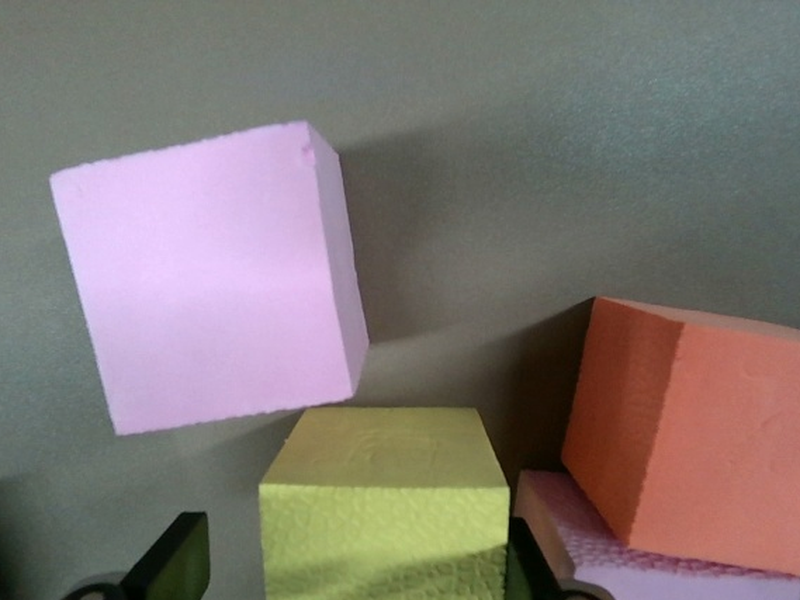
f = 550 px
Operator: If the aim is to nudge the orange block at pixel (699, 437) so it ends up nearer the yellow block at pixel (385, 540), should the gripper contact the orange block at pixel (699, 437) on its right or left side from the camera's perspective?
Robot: right
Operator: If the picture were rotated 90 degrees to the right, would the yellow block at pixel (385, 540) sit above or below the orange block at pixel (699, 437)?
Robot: above
